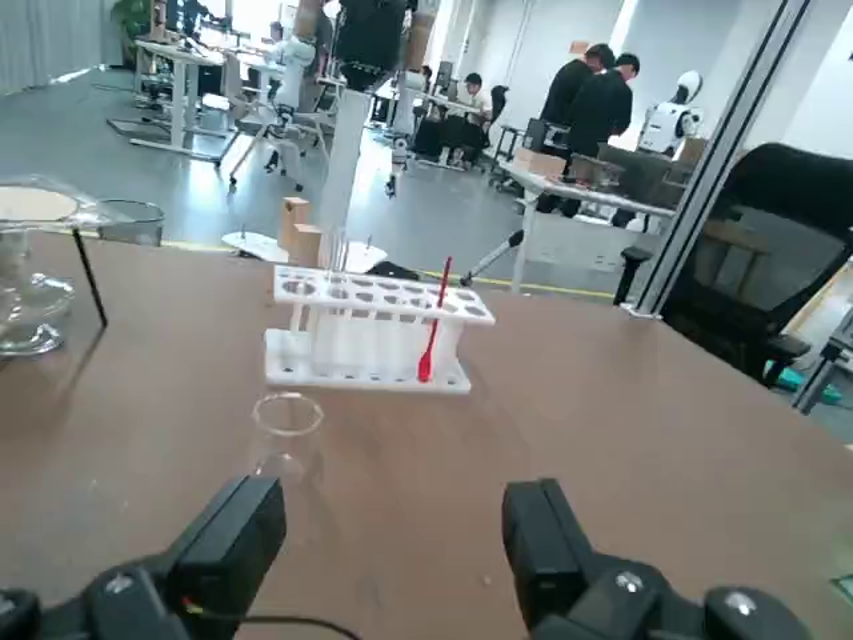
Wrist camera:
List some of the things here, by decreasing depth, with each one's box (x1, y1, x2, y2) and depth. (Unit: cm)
- white humanoid robot: [638, 71, 704, 157], 403.8 cm
- white desk: [131, 40, 224, 161], 384.1 cm
- cardboard box: [678, 137, 708, 167], 287.8 cm
- cardboard box: [513, 148, 566, 177], 257.3 cm
- wooden block: [279, 197, 311, 251], 237.6 cm
- white humanoid robot: [385, 71, 425, 197], 215.5 cm
- wooden block: [288, 223, 323, 268], 211.8 cm
- gray office chair: [97, 199, 165, 247], 207.4 cm
- black mesh office chair: [662, 144, 853, 387], 169.1 cm
- white test tube rack: [265, 265, 496, 393], 50.9 cm
- clear glass beaker: [251, 392, 325, 547], 37.3 cm

